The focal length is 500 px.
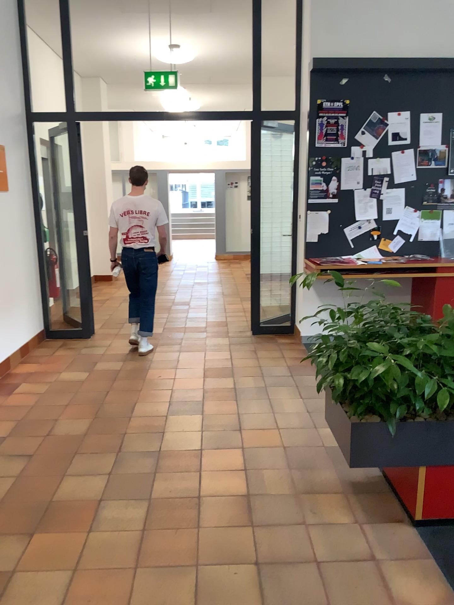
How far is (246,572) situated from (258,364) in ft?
8.29

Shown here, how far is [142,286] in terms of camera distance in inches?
190

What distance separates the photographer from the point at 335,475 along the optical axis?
2736 millimetres

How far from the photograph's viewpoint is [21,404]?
374 centimetres

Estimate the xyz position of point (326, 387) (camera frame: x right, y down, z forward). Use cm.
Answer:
(47, 43, 234)

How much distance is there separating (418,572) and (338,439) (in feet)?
2.05

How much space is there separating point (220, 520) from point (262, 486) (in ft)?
1.14

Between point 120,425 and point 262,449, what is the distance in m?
0.99

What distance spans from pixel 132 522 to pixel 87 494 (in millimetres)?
362

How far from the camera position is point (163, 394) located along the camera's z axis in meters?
3.88

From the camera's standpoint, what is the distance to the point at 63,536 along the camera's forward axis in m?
2.28

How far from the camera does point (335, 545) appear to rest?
2197 millimetres

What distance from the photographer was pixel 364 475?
271cm

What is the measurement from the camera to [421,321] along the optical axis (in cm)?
257

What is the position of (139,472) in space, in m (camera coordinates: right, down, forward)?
(-0.48, 0.98, 2.80)

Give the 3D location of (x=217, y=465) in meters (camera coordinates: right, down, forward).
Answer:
(-0.05, 0.96, 2.86)

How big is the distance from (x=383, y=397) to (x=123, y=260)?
10.5 ft

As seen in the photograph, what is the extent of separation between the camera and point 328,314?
8.68 ft
